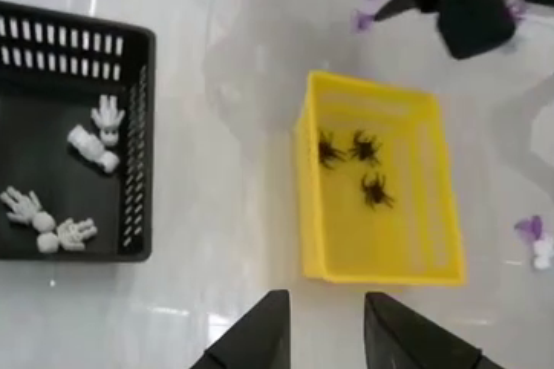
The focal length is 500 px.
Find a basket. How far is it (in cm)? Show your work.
Position in the image: (32, 63)
Edges: (32, 257), (39, 9)
Apparent span = sqrt((39 - 32)^2 + (257 - 9)^2) = 248 px
Real span ≈ 15.0 cm
Distance = focal length * real span / apparent span = 500 * 15.0 / 248 = 30.2 cm
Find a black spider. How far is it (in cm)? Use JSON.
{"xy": [374, 186], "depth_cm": 40.8}
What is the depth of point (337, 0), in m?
0.461
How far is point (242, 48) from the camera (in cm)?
40.8
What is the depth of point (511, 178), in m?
0.474
